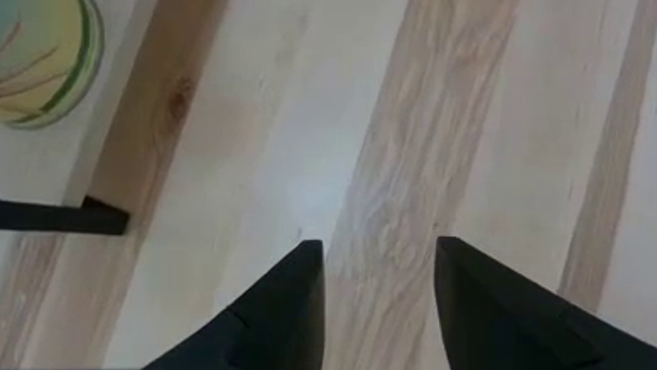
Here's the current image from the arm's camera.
Q: Straight-line distance, the point at 478,44 to the point at 330,54?
(A) 3.0 cm (B) 6.5 cm
A: B
Q: Check: the point at 468,284 nearer than 15 cm to camera?
(A) Yes (B) No
A: A
Q: How far does the camera sit from the point at 330,54?
(A) 15.3 cm (B) 24.6 cm
A: B
Q: Work out how far the point at 318,65 is from the camera's viewpoint.
(A) 50.5 cm (B) 24.7 cm
A: B
Q: From this vantage point, how far off is the point at 434,21?
(A) 38.7 cm (B) 14.2 cm (C) 23.5 cm
A: C
Q: Between the point at 534,321 and the point at 478,44, what's closest to the camera?
(A) the point at 478,44 (B) the point at 534,321
A: B
Q: depth of the point at 608,328
(A) 6.9 cm (B) 4.5 cm (C) 2.9 cm
A: A
Q: Kindly provide the distance between the point at 468,284 and the point at 434,21.
(A) 8.4 cm (B) 17.3 cm (C) 4.1 cm
A: B
